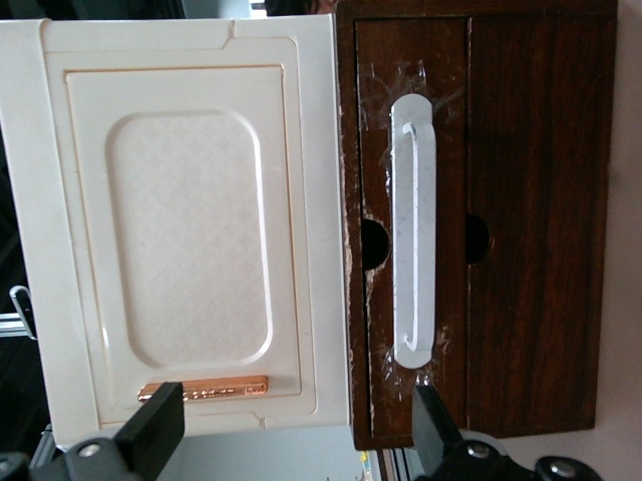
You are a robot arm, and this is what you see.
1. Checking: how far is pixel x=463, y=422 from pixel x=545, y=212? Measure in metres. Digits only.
0.184
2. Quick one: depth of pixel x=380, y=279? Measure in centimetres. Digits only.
29.9
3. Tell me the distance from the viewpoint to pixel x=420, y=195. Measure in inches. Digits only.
10.8
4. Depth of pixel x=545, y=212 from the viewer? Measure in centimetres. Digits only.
29.6
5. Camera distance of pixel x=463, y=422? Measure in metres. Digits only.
0.327
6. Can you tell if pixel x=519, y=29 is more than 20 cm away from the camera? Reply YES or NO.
YES
